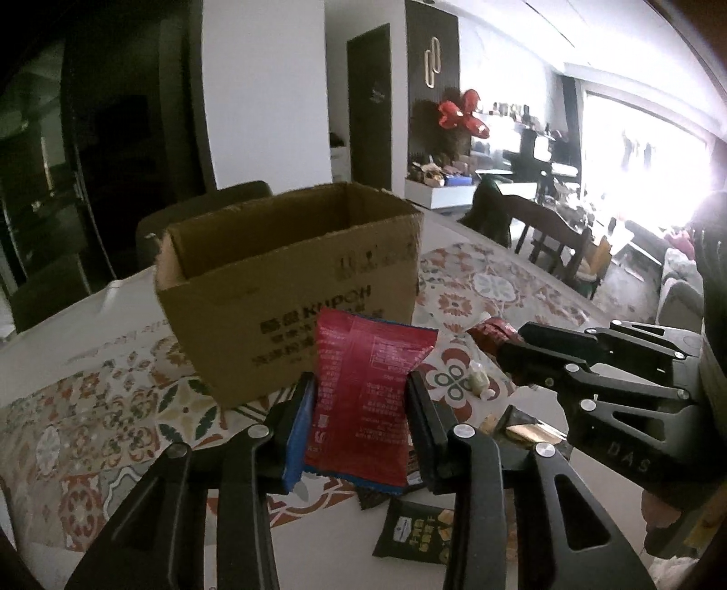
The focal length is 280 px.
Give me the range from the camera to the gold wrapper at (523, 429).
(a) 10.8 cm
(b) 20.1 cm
(b) 20.1 cm

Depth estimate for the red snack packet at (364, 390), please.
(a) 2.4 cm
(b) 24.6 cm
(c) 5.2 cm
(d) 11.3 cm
(d) 11.3 cm

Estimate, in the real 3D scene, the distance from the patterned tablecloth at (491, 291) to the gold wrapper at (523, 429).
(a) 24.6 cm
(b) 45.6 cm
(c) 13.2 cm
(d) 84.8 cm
(a) 24.6 cm

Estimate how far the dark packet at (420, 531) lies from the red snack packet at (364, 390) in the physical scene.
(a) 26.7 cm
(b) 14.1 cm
(b) 14.1 cm

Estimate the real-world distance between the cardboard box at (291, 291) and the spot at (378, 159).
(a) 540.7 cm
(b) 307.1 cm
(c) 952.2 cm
(b) 307.1 cm

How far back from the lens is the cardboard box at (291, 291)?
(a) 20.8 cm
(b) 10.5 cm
(a) 20.8 cm

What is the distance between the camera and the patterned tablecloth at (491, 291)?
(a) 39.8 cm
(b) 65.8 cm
(a) 39.8 cm

